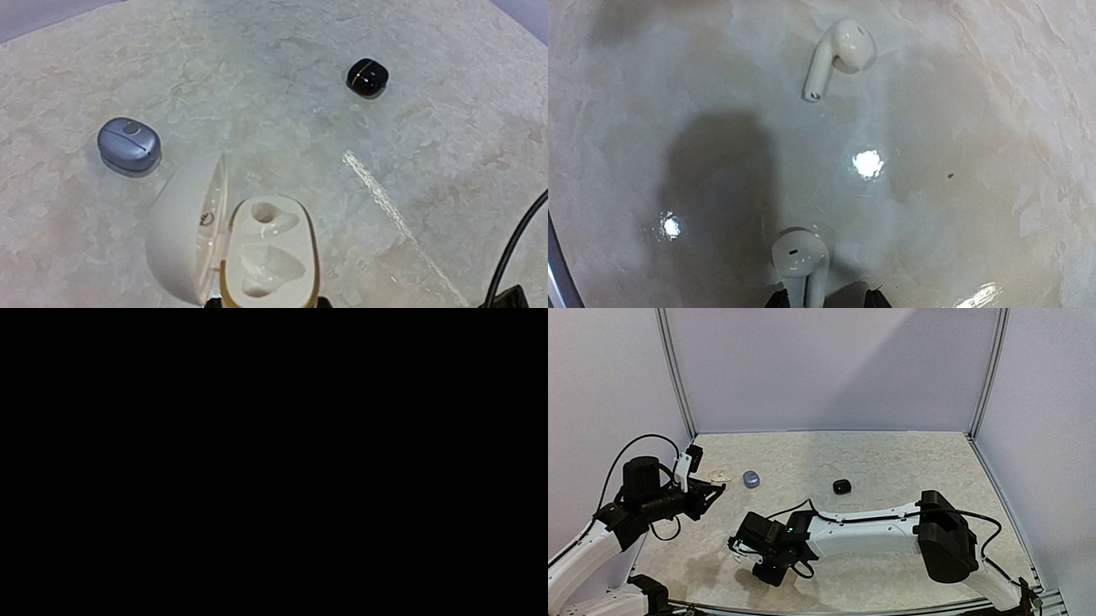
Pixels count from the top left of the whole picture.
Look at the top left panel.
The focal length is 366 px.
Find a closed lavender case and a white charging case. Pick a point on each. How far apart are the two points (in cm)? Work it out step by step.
Closed lavender case: pixel (130, 144), depth ≈ 31.7 cm
White charging case: pixel (267, 265), depth ≈ 7.7 cm
Difference in the image plane ≈ 12.5 cm
Depth difference = 31.7 − 7.7 = 24.0 cm
Distance = √(difference in the image plane² + depth difference²) = √(12.5² + 24.0²) = 27.1 cm
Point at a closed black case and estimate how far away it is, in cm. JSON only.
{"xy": [368, 75], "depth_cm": 42.5}
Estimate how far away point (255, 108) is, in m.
0.399
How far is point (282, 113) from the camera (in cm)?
39.9
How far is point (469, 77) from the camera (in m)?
0.492
